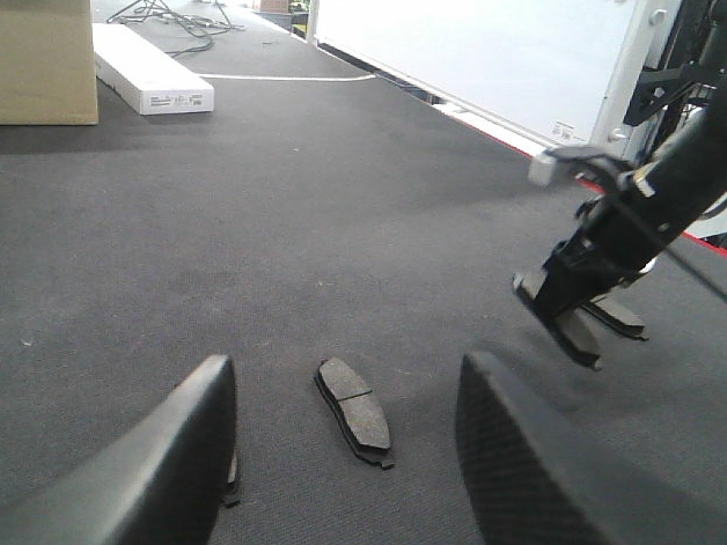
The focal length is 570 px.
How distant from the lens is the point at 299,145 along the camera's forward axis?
3.258 feet

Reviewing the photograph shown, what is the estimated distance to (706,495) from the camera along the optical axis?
0.454 m

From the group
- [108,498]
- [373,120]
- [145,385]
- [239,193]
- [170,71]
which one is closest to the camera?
[108,498]

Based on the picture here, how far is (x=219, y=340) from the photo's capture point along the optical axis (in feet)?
1.684

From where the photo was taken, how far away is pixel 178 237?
65.9cm

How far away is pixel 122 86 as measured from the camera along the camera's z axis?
3.432 feet

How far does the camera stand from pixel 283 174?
87.1 centimetres

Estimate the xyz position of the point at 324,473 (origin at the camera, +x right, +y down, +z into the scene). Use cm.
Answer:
(-2.8, 14.2, 41.1)

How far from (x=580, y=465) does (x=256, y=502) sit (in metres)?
0.341

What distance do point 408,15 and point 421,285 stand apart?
1.060 meters

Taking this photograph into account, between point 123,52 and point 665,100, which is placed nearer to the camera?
point 123,52

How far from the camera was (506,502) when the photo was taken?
0.096m

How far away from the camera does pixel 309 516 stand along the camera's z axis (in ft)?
1.251

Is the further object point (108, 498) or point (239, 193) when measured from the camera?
point (239, 193)

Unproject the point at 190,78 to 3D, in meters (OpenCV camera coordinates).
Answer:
(-0.333, -0.374, 1.081)

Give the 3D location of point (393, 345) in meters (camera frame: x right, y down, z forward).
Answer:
(0.028, 0.069, 0.546)

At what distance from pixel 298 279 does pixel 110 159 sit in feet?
1.307

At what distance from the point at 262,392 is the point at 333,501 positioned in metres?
0.112

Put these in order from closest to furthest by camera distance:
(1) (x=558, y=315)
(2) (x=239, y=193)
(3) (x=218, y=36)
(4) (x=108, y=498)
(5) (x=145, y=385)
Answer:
(4) (x=108, y=498) < (5) (x=145, y=385) < (1) (x=558, y=315) < (2) (x=239, y=193) < (3) (x=218, y=36)

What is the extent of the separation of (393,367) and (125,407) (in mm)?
224

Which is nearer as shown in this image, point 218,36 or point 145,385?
point 145,385

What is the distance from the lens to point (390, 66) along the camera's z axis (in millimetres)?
1556

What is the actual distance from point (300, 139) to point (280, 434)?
0.696 meters
